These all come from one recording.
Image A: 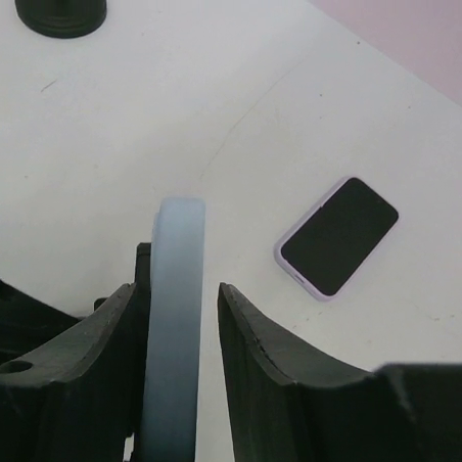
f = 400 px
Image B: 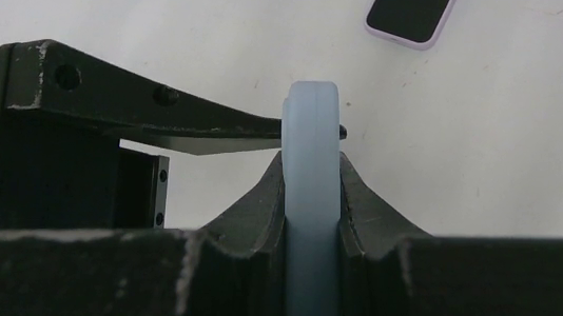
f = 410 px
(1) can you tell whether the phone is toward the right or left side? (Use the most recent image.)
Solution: right
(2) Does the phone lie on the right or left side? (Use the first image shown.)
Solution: right
